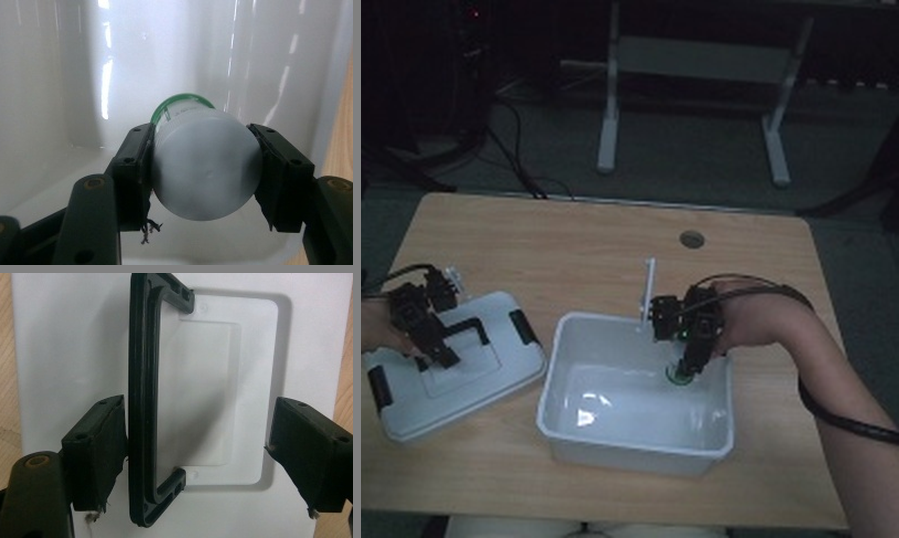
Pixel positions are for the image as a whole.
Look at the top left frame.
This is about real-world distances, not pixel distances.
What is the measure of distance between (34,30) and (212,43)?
149 millimetres

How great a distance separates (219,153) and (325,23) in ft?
0.65

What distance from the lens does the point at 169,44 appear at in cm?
20.9

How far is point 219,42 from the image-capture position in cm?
21.0

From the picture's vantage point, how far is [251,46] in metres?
0.21

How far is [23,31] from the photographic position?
0.19m

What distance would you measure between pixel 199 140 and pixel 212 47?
153 millimetres

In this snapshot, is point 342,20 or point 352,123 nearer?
point 342,20

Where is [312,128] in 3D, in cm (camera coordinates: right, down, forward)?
(13.4, -0.4, 23.4)

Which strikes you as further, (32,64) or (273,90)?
(273,90)

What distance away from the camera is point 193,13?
0.665 feet

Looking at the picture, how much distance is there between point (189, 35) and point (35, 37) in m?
0.13

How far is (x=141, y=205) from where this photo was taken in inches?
3.01

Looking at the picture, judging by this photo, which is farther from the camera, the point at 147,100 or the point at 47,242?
the point at 147,100

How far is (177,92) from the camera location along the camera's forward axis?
0.22m

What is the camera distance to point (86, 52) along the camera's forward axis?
21.0 cm

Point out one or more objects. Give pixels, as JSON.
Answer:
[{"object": "green cap", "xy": [186, 97]}]

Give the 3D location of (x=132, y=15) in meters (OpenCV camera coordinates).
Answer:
(-0.038, -0.098, 0.202)
